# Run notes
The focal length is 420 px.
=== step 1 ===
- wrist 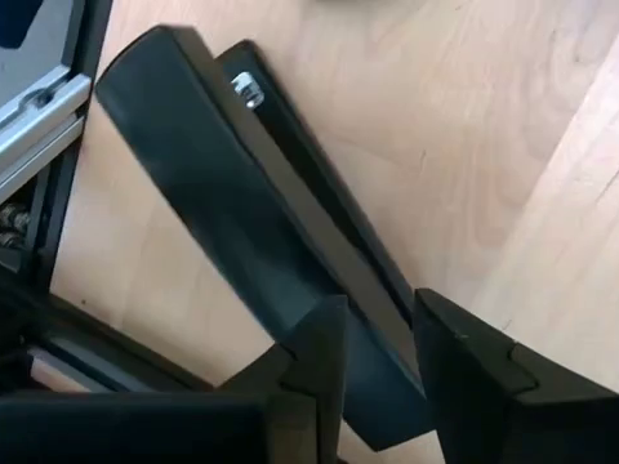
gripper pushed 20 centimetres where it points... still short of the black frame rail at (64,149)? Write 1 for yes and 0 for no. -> 0
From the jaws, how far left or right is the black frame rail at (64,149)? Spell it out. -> left thirteen centimetres
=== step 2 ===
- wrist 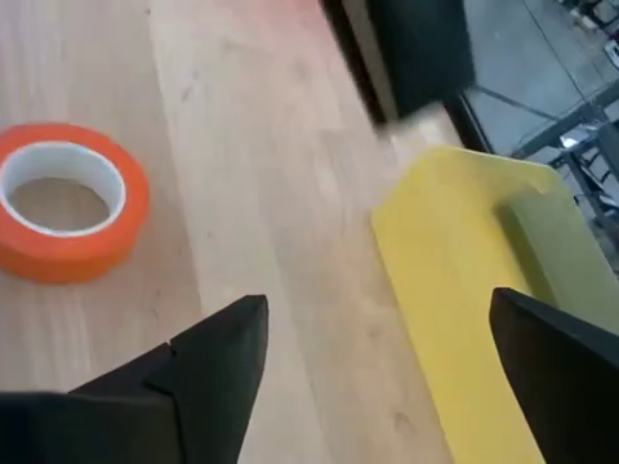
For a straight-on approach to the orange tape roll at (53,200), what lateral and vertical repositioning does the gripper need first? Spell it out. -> left thirteen centimetres, up one centimetre
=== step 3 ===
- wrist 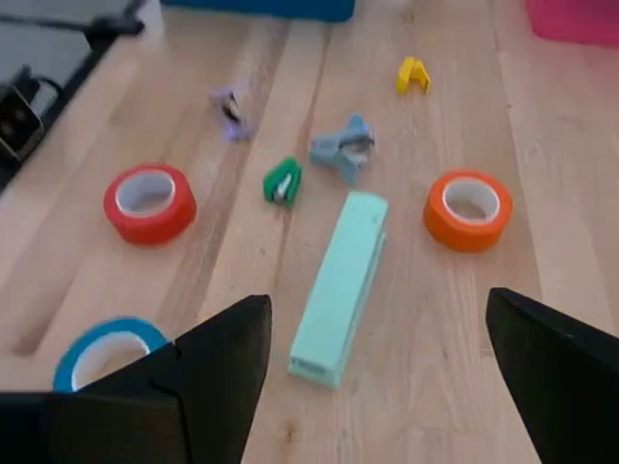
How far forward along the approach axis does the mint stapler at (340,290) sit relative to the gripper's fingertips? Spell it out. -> twelve centimetres
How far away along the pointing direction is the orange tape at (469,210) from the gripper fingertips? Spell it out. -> twenty-two centimetres
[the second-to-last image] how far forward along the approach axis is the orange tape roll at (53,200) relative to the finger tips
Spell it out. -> eight centimetres
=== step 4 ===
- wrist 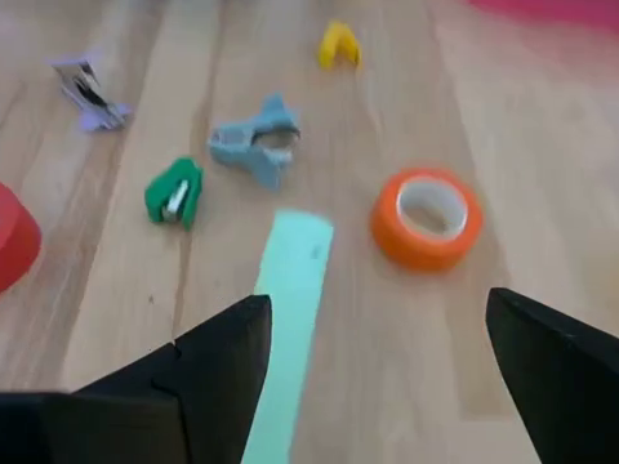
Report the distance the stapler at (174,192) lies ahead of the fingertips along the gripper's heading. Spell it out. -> twelve centimetres
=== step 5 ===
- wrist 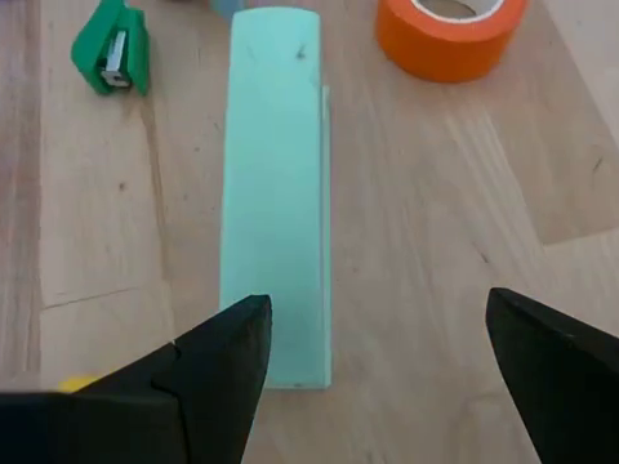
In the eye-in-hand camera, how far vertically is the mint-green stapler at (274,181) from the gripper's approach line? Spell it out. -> up three centimetres
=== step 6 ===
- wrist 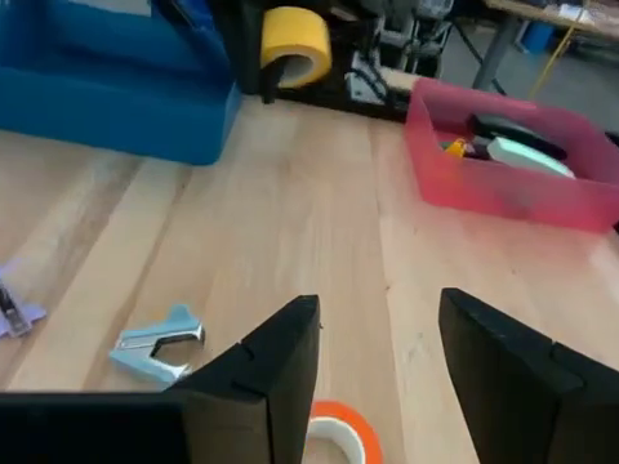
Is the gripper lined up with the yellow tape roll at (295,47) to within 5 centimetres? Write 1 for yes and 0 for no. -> 0
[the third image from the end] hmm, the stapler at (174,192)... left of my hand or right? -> left
